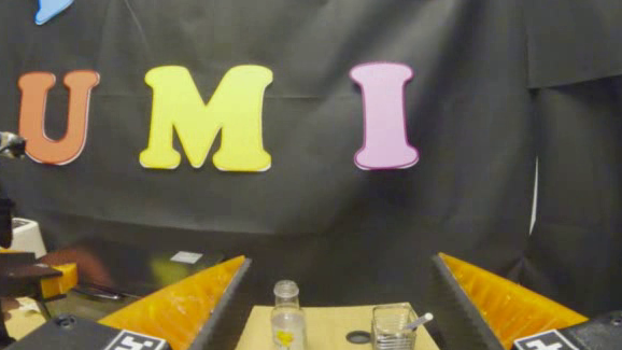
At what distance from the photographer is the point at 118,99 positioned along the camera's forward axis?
0.834 m

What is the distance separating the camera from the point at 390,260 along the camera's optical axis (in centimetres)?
89.4

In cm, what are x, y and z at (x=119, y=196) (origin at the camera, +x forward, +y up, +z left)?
(86.6, -8.6, 53.5)

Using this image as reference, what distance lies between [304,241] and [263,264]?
0.136 meters

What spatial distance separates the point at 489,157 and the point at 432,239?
295 mm

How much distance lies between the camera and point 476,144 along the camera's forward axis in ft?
2.777

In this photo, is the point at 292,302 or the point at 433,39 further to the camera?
the point at 433,39

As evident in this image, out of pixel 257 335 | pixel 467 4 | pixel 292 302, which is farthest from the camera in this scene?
pixel 467 4

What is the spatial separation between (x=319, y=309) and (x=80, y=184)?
757 mm

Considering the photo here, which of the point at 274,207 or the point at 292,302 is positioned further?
the point at 274,207

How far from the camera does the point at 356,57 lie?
0.842m

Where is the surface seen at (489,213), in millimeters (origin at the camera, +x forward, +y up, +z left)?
(855, -135, -483)

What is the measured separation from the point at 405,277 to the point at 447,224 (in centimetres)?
20.1

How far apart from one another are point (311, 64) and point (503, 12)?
1.984 feet

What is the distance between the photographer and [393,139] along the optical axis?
0.856m

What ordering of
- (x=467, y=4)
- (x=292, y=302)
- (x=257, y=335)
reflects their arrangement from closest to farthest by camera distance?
(x=292, y=302) → (x=257, y=335) → (x=467, y=4)

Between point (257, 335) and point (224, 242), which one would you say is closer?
point (257, 335)

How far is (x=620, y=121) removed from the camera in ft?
1.668

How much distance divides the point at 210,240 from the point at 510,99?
0.932 m

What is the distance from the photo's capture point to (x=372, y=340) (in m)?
0.591

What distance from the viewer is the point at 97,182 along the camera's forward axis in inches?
33.58

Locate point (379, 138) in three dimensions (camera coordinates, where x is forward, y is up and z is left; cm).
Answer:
(85.7, 10.3, -17.3)

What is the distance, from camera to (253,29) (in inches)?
32.99
